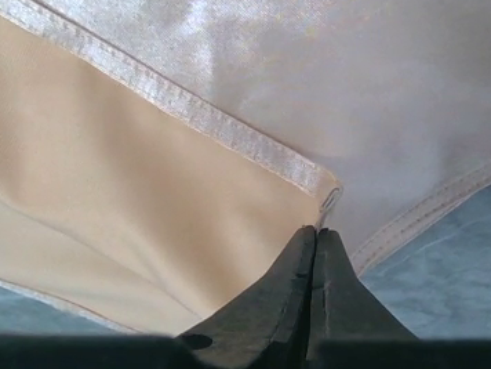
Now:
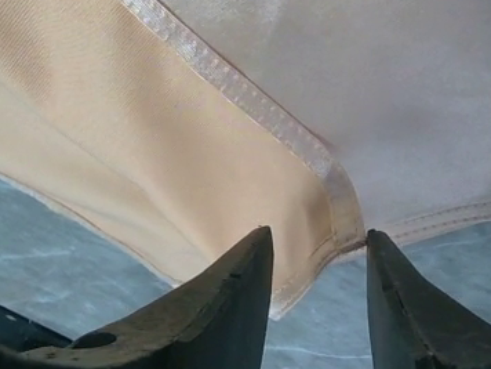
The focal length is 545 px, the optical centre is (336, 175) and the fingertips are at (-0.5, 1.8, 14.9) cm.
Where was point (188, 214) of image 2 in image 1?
[177, 268]
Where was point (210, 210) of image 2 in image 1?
[200, 255]
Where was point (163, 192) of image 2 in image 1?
[150, 251]
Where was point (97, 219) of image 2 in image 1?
[100, 306]
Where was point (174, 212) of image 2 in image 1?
[164, 268]
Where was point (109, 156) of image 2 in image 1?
[93, 231]
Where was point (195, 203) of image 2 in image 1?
[183, 252]
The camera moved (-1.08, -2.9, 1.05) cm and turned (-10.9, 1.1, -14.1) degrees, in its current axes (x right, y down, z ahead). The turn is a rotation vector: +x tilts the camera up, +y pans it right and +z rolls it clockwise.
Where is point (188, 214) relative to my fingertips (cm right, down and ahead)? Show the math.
Same point in image 1: (177, 268)
Lens distortion: small
With the camera's turn undone = (177, 268) rotated by (10.9, -1.1, 14.1) degrees = (162, 122)
Parallax in y = 122 - 214 = -92 px
Pixels from centre = 122 - 175 = -53 px
Depth = (focal length * move down - pixels from centre * move ahead) / parallax = (545 * (-2.9) - (-53) * 1.05) / (-92) = (-1580.5 - (-55.65)) / (-92) = -1524.85 / (-92) = 16.6 cm
Right of the camera = (x - centre x) * depth / focal length = (188 - 336) * 16.6 / 545 = -4.5 cm
Down from the camera = (y - centre y) * depth / focal length = (214 - 175) * 16.6 / 545 = 1.2 cm
Offset = (right, down, depth) - fingertips = (-4.5, 1.2, 16.6) - (-0.5, 1.8, 14.9) = (-4.0, -0.6, 1.7) cm
Would the fingertips close on that exact spot? maybe
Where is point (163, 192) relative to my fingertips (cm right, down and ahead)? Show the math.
Same point in image 1: (150, 251)
Lens distortion: small
With the camera's turn undone = (150, 251) rotated by (10.9, -1.1, 14.1) degrees = (138, 99)
Parallax in y = 99 - 192 = -93 px
Pixels from centre = 99 - 175 = -76 px
Depth = (focal length * move down - pixels from centre * move ahead) / parallax = (545 * (-2.9) - (-76) * 1.05) / (-93) = (-1580.5 - (-79.8)) / (-93) = -1500.7 / (-93) = 16.1 cm
Right of the camera = (x - centre x) * depth / focal length = (163 - 336) * 16.1 / 545 = -5.1 cm
Down from the camera = (y - centre y) * depth / focal length = (192 - 175) * 16.1 / 545 = 0.5 cm
Offset = (right, down, depth) - fingertips = (-5.1, 0.5, 16.1) - (-0.5, 1.8, 14.9) = (-4.6, -1.3, 1.2) cm
Would the fingertips close on that exact spot? no
